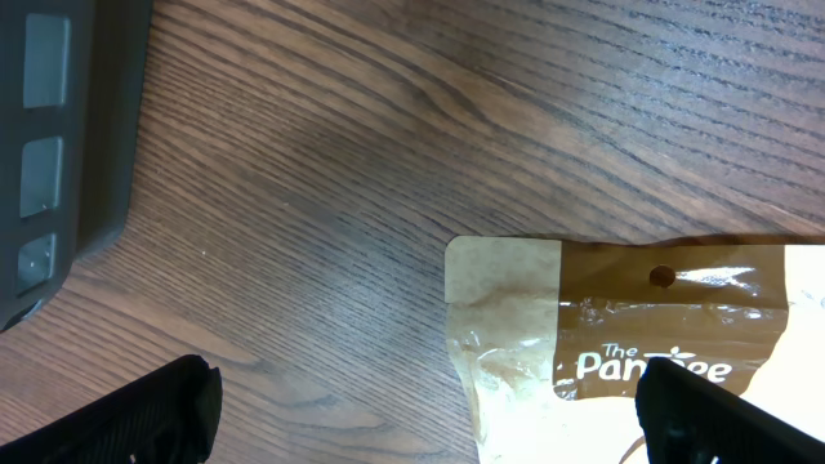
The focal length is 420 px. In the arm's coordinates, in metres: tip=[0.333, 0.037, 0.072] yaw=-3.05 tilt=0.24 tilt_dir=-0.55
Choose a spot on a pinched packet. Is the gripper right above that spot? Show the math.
Pinched packet: at (569, 309)
Spot straight below the gripper: (448, 256)
Gap right in the image: about 0.045 m
Gap up in the image: about -0.011 m
Image right, in the arm's axes = (cos(yaw), sin(yaw)) = (cos(-3.05), sin(-3.05)) = (-0.996, -0.091)
Image up, in the arm's axes = (-sin(yaw), cos(yaw)) = (0.091, -0.996)
Move = gap right * image right + gap up * image up = 0.045 * (-0.996, -0.091) + (-0.011) * (0.091, -0.996) = (-0.046, 0.007) m
New position = tip + move = (0.333, 0.037) + (-0.046, 0.007) = (0.287, 0.044) m
Length of the move = sqrt((-0.046)^2 + 0.007^2) = 0.047 m
Lined up (within 0.02 m)? 0.047 >= 0.02, so no
